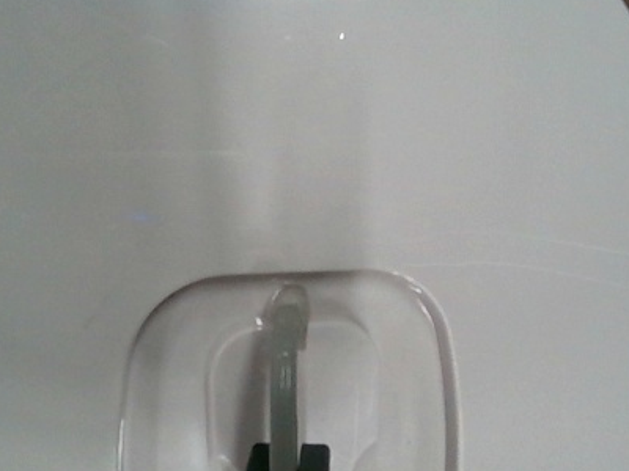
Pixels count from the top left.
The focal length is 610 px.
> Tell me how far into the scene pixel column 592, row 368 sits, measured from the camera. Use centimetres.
18.9cm
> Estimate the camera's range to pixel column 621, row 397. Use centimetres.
19.4cm
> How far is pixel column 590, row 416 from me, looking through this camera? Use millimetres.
191mm
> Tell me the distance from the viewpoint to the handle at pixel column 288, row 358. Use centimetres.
15.4cm
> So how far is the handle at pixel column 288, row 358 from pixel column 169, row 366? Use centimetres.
3.6cm
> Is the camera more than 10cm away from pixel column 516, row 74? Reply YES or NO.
YES
